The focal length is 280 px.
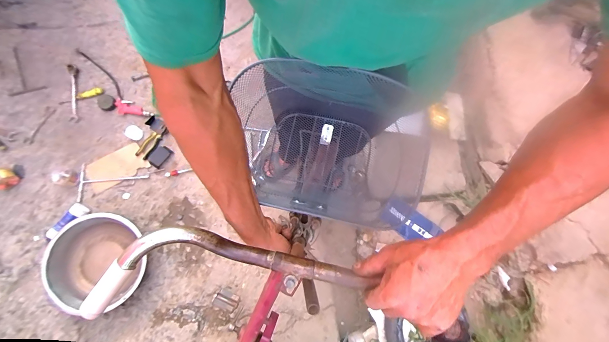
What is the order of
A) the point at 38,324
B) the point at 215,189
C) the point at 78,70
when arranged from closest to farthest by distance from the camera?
the point at 215,189 < the point at 38,324 < the point at 78,70

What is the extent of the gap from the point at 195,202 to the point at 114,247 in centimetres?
38.5

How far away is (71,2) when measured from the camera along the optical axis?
149.2 centimetres

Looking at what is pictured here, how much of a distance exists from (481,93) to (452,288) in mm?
1428

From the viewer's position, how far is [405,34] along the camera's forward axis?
11.98 inches

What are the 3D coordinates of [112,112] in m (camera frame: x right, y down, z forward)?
(-0.928, -0.282, 1.362)

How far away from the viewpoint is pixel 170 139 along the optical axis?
1.34 metres

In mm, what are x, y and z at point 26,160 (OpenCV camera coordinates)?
(-1278, -47, 1295)

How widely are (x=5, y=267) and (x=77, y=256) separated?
358 mm

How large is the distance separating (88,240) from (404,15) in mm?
1433

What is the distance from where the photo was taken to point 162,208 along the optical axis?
128.8 centimetres

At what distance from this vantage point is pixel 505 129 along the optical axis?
1.38 m

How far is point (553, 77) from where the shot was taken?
1395 millimetres

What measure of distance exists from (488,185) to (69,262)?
1.90 meters

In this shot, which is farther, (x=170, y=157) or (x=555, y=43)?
(x=555, y=43)

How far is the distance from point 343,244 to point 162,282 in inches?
32.05

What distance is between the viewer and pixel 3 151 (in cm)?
130.6

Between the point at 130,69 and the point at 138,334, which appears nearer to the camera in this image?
the point at 138,334

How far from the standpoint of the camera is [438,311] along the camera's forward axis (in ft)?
1.04

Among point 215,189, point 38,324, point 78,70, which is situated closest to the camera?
point 215,189

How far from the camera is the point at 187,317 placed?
1.20 metres

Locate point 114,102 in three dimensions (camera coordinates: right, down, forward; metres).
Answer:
(-0.915, -0.329, 1.359)
